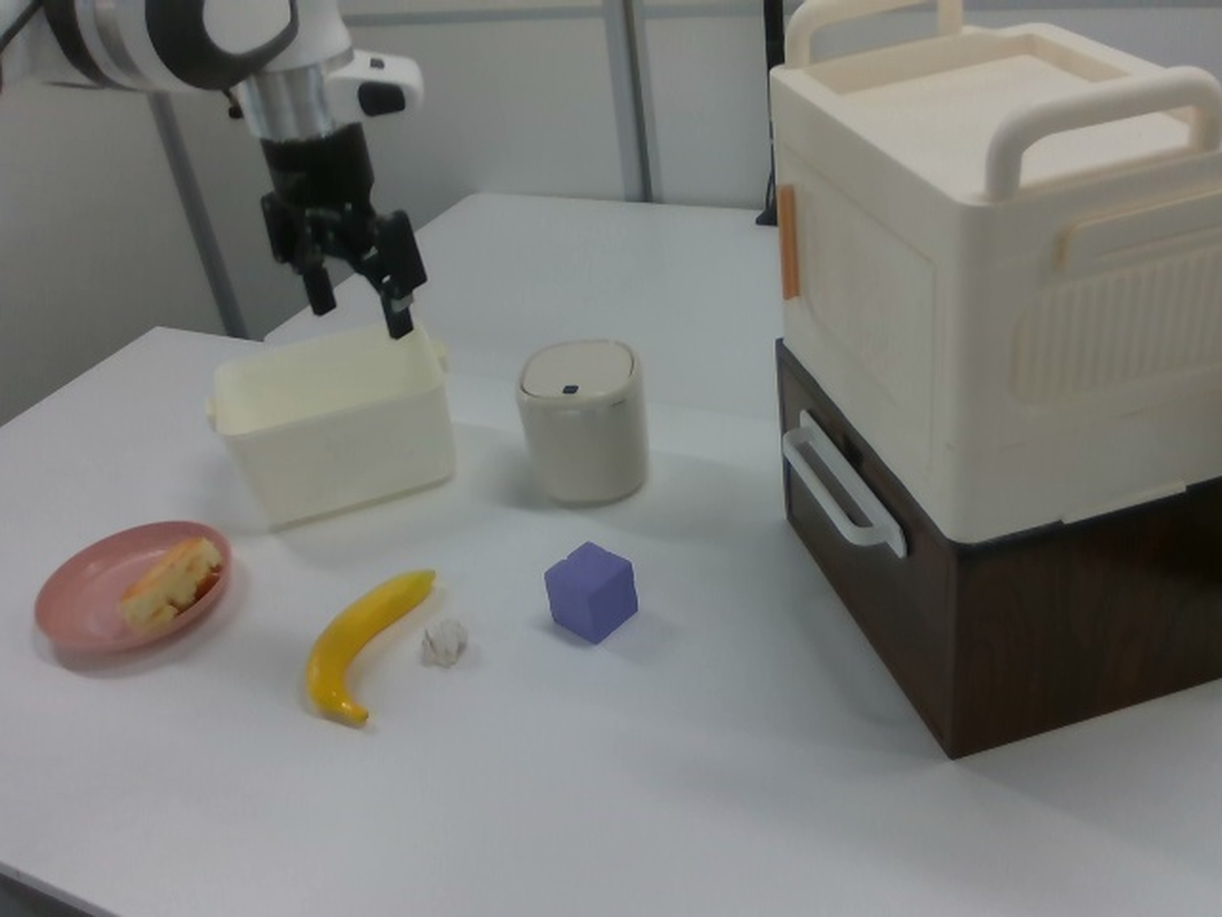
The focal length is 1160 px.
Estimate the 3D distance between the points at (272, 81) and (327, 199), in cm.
9.3
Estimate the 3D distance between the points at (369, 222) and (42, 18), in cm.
24.7
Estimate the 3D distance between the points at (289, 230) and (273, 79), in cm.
16.6
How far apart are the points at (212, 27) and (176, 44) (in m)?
0.024
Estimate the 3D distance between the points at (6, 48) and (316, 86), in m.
0.191
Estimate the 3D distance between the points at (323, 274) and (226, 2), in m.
0.284
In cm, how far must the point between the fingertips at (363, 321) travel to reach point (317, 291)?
4.9
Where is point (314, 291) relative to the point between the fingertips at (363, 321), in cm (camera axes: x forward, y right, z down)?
0.5, -4.2, -2.6
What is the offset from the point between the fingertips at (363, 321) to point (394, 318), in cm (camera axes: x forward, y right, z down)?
-4.1, 3.3, 0.2
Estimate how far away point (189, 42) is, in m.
0.702
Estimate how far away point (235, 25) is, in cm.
71.7
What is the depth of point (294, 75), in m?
0.797
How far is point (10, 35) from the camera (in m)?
0.723
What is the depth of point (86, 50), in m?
0.728
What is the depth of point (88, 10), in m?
0.710
